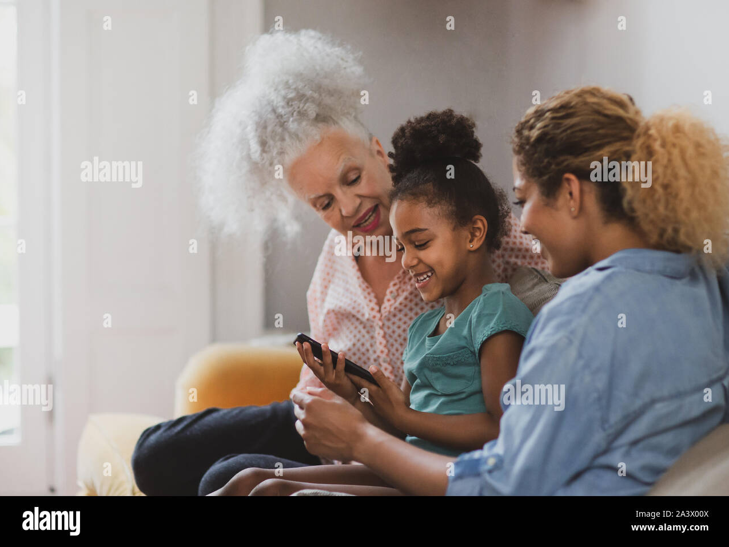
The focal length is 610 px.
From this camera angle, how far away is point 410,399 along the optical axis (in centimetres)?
107

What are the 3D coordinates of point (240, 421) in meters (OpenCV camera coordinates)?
(-0.27, 0.32, 1.34)

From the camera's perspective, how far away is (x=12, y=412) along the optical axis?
5.73ft

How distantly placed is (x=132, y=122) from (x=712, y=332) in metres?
1.70

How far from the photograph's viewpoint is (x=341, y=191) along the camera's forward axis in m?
1.24

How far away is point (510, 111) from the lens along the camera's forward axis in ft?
3.92

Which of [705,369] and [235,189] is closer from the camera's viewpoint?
[705,369]

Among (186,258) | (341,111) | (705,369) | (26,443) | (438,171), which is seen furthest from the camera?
(186,258)

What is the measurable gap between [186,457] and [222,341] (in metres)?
0.77

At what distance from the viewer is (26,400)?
1797 millimetres

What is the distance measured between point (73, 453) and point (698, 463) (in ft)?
5.28

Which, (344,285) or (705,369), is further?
(344,285)

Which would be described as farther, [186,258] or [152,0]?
[186,258]

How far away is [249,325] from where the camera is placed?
1966 mm

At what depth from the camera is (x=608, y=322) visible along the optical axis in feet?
2.38

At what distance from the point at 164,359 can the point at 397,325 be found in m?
1.07

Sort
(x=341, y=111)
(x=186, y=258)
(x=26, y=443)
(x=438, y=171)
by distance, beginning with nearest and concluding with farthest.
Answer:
(x=438, y=171), (x=341, y=111), (x=26, y=443), (x=186, y=258)

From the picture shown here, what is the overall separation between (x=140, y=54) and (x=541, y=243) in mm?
1469

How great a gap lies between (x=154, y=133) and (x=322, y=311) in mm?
989

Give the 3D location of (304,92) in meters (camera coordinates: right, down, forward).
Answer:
(-0.12, -0.37, 1.27)

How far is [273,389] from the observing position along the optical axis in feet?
5.18

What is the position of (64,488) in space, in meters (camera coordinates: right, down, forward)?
(-0.84, 0.61, 1.72)

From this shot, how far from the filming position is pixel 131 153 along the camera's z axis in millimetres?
1943
